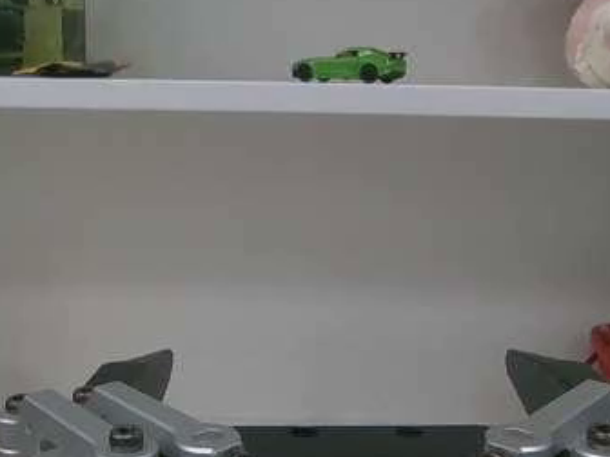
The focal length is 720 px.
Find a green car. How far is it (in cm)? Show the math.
Pixel: (367, 64)
Opposite edges: (293, 66), (405, 66)
Size in the image = 405 - 293 = 112 px
Real size ~ 8.0 cm
Depth = focal length * real size / size in the image = 720 * 8.0 / 112 = 51.4 cm
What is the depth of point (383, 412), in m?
0.73
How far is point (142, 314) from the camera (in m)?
0.72
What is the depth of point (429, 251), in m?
0.70
